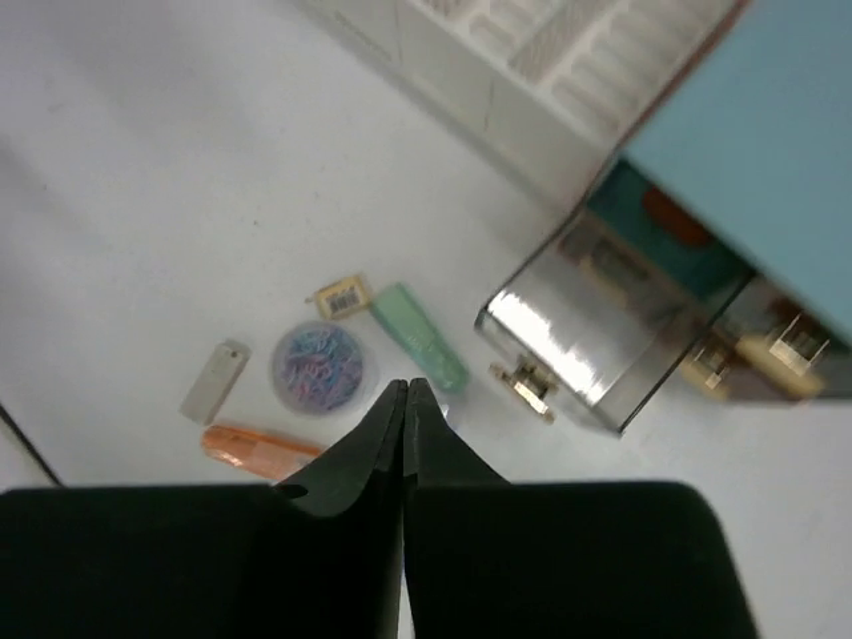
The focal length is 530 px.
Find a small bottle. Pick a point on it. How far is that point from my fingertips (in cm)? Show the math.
Where the fingertips would meet: pixel (410, 391), depth ≈ 14.9 cm
Small bottle: pixel (273, 458), depth ≈ 34.2 cm
Forward = object depth - fingertip depth = 34.2 - 14.9 = 19.3 cm
Right of the fingertips ≈ -9.6 cm
Down from the fingertips ≈ 6.9 cm
Distance = √(forward² + right² + down²) = √(19.3² + (-9.6)² + 6.9²) = 22.6 cm
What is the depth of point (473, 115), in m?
0.36
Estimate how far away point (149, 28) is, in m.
0.41
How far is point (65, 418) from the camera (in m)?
0.36
